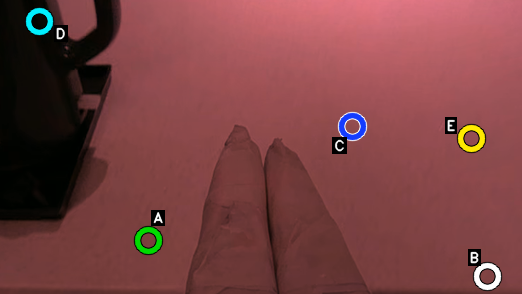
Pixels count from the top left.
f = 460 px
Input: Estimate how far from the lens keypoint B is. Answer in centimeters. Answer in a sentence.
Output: Keypoint B sits 36.0 centimetres from the camera.
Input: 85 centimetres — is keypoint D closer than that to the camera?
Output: Yes
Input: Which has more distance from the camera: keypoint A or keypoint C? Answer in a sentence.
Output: Comparing how far keypoint C and keypoint A are from the camera, the farther is keypoint C.
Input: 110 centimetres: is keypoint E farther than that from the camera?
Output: No
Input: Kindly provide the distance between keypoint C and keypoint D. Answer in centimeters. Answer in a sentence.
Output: Taking depth into account, keypoint C and keypoint D are 31.7 centimetres apart.
